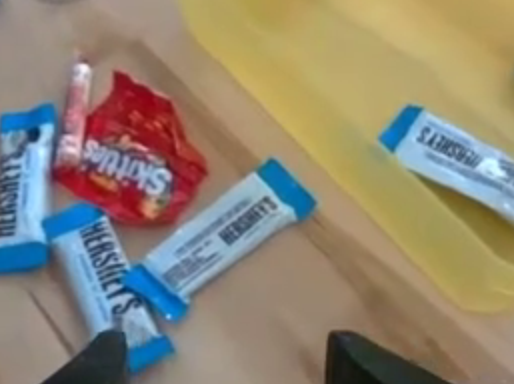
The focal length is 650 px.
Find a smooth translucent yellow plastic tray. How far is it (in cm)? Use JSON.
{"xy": [371, 7], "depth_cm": 36.3}
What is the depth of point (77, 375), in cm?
8.7
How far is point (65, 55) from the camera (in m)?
0.381
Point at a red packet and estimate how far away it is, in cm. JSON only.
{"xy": [139, 173], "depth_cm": 32.6}
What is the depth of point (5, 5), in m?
0.407
